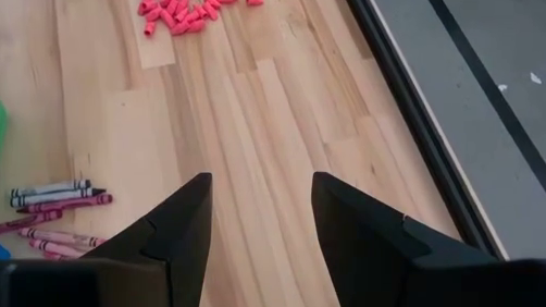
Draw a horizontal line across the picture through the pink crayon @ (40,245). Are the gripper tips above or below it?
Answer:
above
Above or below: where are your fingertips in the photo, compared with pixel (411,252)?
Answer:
above
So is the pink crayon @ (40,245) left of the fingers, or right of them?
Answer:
left
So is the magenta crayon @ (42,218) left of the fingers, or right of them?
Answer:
left
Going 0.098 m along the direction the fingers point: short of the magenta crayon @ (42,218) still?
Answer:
yes
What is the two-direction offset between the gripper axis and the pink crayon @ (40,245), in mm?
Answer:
193 mm to the left, 170 mm down
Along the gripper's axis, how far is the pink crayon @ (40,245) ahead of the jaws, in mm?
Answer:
176 mm
